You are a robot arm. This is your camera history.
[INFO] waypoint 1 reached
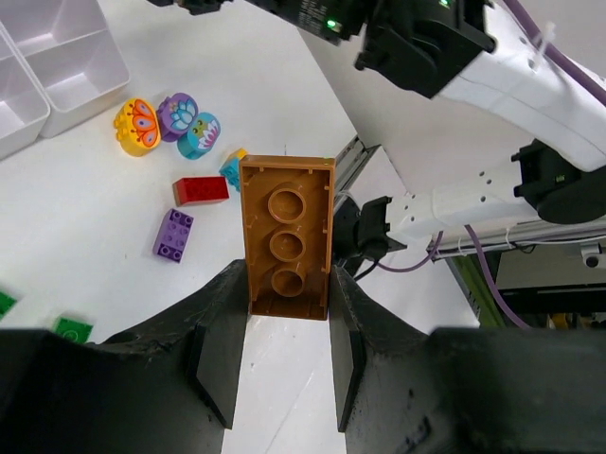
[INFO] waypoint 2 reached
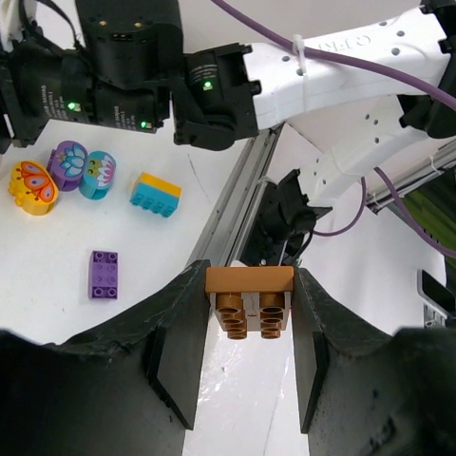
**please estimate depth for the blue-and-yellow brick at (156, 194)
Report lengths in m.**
The camera is 0.545 metres from the blue-and-yellow brick at (156, 194).

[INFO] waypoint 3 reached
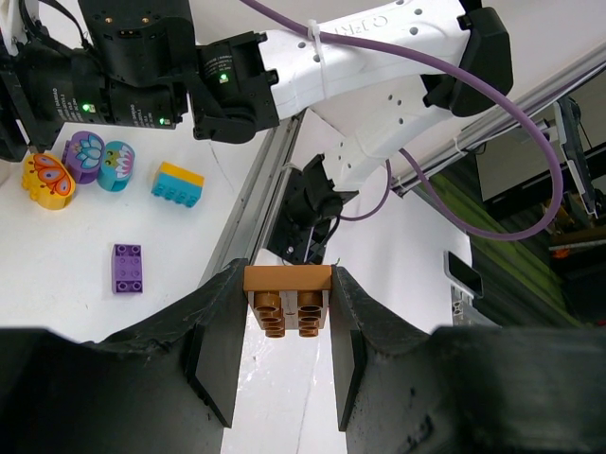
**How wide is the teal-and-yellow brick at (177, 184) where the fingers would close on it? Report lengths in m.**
About 0.066 metres.

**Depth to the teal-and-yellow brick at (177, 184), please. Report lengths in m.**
Somewhere near 0.527 metres.

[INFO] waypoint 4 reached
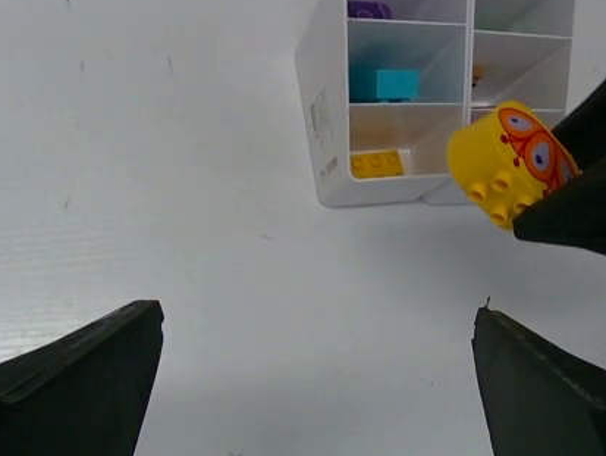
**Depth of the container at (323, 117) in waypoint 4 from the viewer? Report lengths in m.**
It's roughly 0.432 metres from the lens.

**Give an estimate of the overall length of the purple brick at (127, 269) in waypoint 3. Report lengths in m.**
around 0.061 metres

